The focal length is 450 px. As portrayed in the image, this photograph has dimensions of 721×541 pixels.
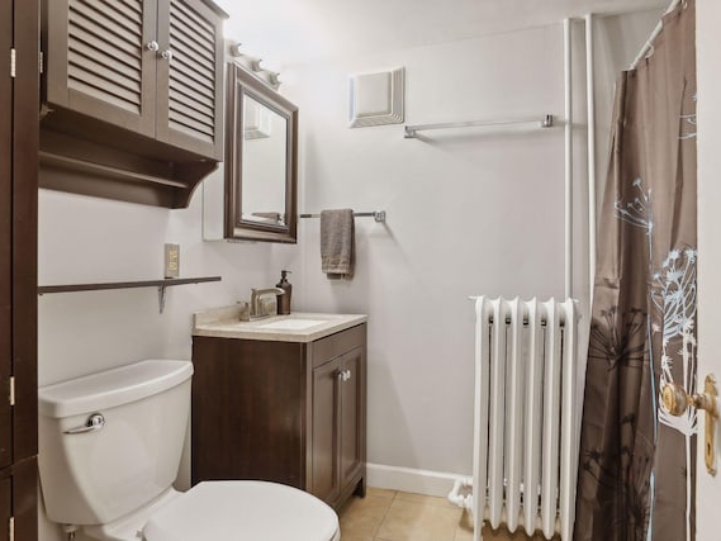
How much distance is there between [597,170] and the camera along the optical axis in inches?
81.1

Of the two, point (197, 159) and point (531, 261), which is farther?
point (531, 261)

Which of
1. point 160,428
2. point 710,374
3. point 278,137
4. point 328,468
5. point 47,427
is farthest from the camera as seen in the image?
point 278,137

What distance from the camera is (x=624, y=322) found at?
1612mm

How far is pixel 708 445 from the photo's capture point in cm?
69

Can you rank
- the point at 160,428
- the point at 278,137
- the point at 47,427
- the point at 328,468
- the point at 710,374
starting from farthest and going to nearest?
the point at 278,137
the point at 328,468
the point at 160,428
the point at 47,427
the point at 710,374

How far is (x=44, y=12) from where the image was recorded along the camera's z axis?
1.01 meters

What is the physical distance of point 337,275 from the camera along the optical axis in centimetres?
242

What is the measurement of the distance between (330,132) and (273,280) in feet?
2.87

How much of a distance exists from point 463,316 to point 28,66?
6.33ft

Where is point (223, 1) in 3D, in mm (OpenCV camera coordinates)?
(-591, -1161, 1940)

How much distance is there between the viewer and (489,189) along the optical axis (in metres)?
2.22

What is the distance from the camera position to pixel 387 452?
2373 mm

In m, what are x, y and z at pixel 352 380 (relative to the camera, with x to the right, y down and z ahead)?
(-0.04, 0.53, 2.16)

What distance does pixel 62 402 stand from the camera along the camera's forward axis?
3.58 feet

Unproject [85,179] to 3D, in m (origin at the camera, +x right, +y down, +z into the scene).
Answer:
(-0.82, -0.27, 1.34)

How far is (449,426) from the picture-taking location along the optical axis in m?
2.28

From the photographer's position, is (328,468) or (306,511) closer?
(306,511)

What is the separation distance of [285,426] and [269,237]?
899 millimetres

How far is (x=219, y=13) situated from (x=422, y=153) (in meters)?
1.14

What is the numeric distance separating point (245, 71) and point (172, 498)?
167 centimetres

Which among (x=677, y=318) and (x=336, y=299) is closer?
(x=677, y=318)

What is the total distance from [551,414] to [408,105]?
1.63 metres
